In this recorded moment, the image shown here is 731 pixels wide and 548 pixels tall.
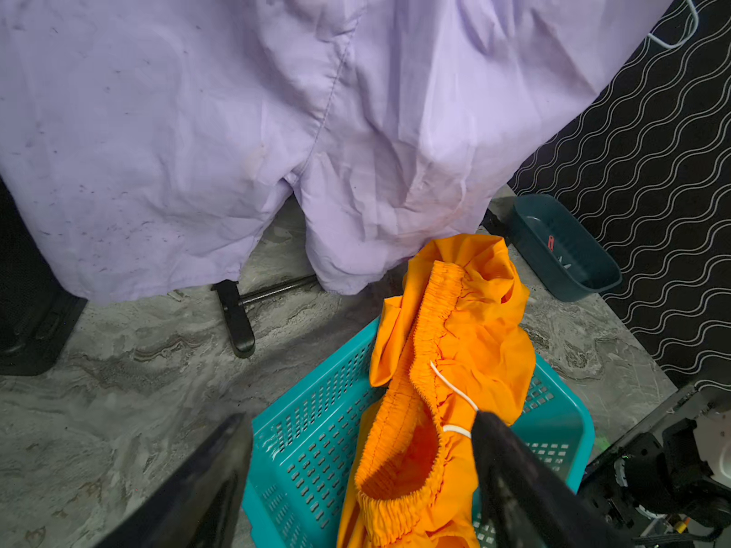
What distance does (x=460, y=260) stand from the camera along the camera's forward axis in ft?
1.31

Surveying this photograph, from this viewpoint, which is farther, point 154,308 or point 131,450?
point 154,308

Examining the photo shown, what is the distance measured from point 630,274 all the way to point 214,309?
0.83 m

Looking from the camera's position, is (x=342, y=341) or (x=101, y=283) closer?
(x=101, y=283)

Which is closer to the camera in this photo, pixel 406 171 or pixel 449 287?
pixel 406 171

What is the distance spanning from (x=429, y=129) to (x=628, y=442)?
59.2 cm

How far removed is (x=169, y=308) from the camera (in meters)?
0.41

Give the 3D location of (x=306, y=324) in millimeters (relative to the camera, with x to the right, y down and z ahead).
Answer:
(-87, 69, 457)

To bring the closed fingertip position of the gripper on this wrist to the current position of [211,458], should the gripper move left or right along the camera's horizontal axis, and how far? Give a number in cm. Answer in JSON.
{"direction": "left", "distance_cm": 3.8}

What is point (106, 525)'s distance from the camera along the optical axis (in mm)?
296

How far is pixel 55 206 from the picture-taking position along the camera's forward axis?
232 millimetres

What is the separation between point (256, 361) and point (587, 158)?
0.81m

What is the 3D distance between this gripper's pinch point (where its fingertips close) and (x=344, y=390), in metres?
0.32

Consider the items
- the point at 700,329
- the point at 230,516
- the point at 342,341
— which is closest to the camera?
the point at 230,516

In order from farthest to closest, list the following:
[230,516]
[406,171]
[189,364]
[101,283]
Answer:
[189,364] → [101,283] → [406,171] → [230,516]

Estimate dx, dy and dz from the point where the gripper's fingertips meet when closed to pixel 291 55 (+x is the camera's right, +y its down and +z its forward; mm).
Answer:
(-52, -191, 113)

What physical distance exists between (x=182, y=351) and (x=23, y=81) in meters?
0.29

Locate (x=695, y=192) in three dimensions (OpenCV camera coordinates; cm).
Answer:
(60.7, -14.1, 55.6)

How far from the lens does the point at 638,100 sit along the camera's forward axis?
0.60 metres

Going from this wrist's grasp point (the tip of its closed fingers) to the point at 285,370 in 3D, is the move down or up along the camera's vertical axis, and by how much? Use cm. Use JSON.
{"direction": "down", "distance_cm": 7.3}

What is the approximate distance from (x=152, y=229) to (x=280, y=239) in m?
0.24

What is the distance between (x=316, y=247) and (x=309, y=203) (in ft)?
0.18

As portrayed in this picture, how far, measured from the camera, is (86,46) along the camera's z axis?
0.18 metres

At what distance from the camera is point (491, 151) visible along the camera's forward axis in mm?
257

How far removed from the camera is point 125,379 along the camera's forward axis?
358 millimetres

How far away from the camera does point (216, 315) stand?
1.396 ft

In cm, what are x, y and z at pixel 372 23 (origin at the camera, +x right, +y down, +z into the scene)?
(0.5, -16.4, 20.6)
